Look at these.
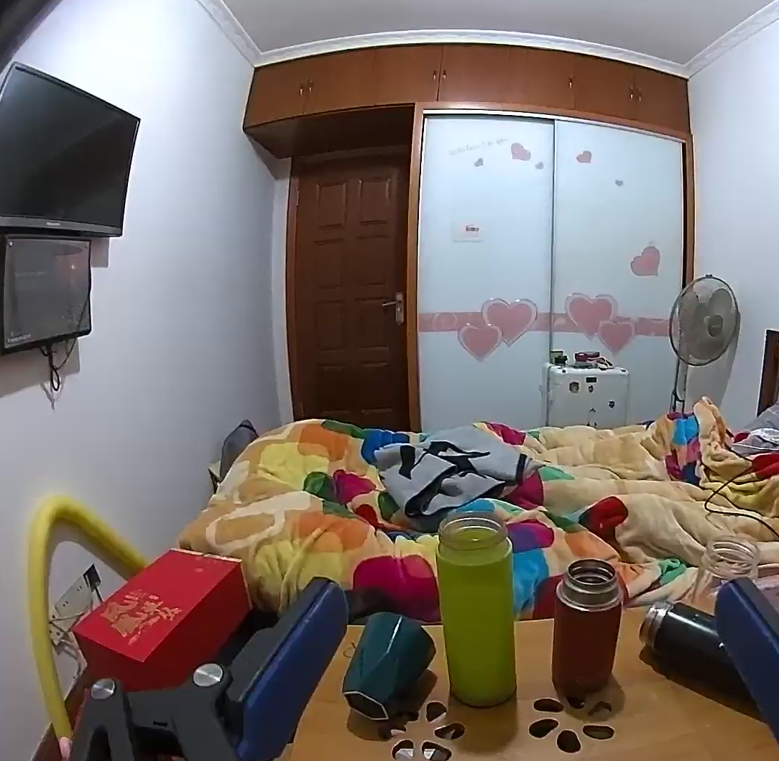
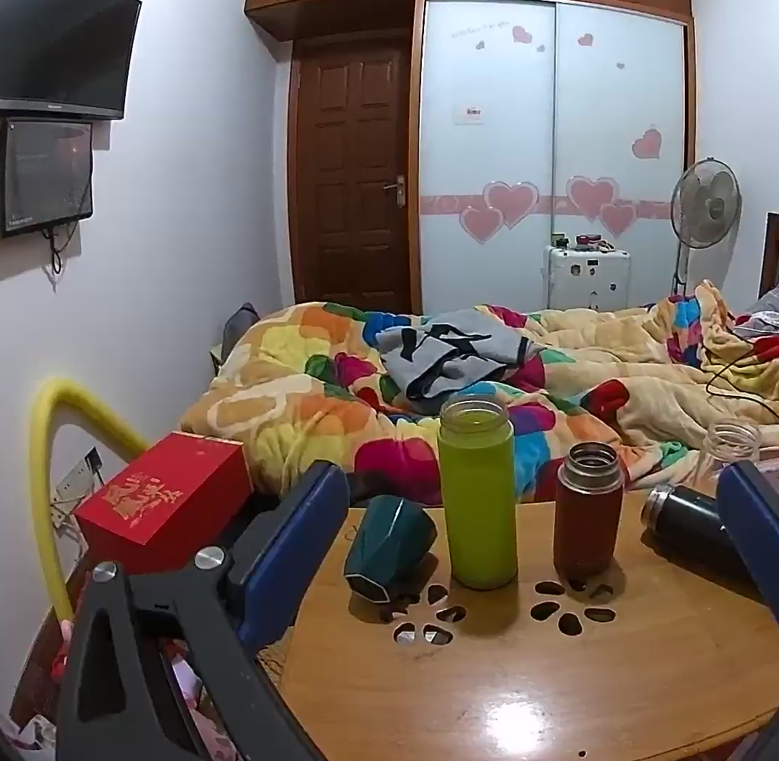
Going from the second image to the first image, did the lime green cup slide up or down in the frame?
down

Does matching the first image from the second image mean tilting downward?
no

